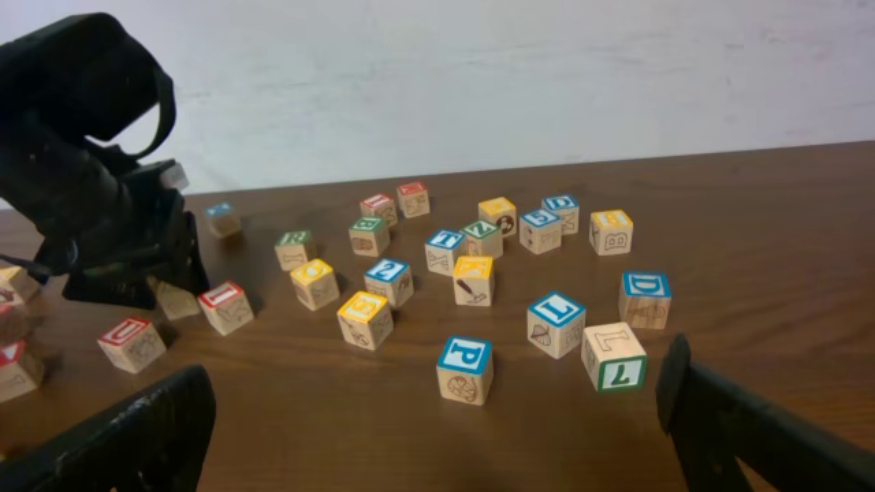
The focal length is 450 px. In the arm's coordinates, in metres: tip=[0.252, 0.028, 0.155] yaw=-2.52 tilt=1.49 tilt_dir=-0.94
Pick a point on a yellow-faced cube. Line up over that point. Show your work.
Yellow-faced cube: at (365, 313)
Where the gripper would land: below the picture
Offset right in the picture ≈ -0.070 m
Offset up in the picture ≈ 0.201 m
Picture right, in the arm's axes = (cos(yaw), sin(yaw)) = (cos(-2.52), sin(-2.52)) = (-0.813, -0.582)
Picture up, in the arm's axes = (-sin(yaw), cos(yaw)) = (0.582, -0.813)
Move = offset right * picture right + offset up * picture up = -0.070 * (-0.813, -0.582) + 0.201 * (0.582, -0.813) = (0.174, -0.123) m
Goal = tip + move = (0.252, 0.028) + (0.174, -0.123) = (0.426, -0.095) m
Distance to move = sqrt(0.174^2 + (-0.123)^2) = 0.213 m
Already lined up (within 0.02 m)? 0.213 >= 0.02, so no
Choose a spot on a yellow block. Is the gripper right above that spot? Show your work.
Yellow block: at (472, 265)
Where the gripper would land: below the picture
Offset right in the picture ≈ 0.013 m
Offset up in the picture ≈ 0.247 m
Picture right, in the arm's axes = (cos(yaw), sin(yaw)) = (cos(-2.52), sin(-2.52)) = (-0.813, -0.582)
Picture up, in the arm's axes = (-sin(yaw), cos(yaw)) = (0.582, -0.813)
Move = offset right * picture right + offset up * picture up = 0.013 * (-0.813, -0.582) + 0.247 * (0.582, -0.813) = (0.133, -0.208) m
Goal = tip + move = (0.252, 0.028) + (0.133, -0.208) = (0.385, -0.180) m
Distance to move = sqrt(0.133^2 + (-0.208)^2) = 0.247 m
Lined up (within 0.02 m)? 0.247 >= 0.02, so no
